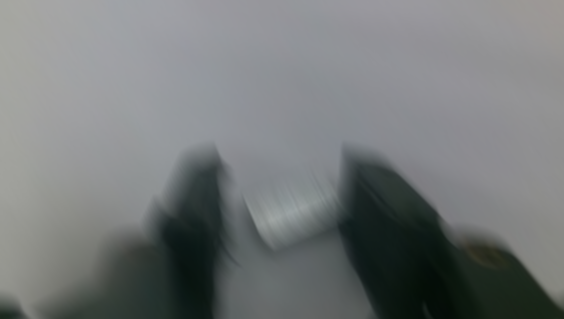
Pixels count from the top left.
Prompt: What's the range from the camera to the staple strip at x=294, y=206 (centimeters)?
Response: Close to 10.6 centimetres.

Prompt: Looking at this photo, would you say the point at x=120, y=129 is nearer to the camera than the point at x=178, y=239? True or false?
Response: false

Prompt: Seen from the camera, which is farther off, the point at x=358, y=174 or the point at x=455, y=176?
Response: The point at x=455, y=176 sits farther back.

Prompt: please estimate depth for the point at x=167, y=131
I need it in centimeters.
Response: Roughly 12.2 centimetres from the viewpoint.

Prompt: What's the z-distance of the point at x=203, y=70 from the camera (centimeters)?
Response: I'd say 13.2 centimetres.

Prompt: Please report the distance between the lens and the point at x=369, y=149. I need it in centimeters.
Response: I'd say 12.1 centimetres.

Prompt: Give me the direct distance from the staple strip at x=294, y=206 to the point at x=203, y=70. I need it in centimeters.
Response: My estimate is 5.9 centimetres.

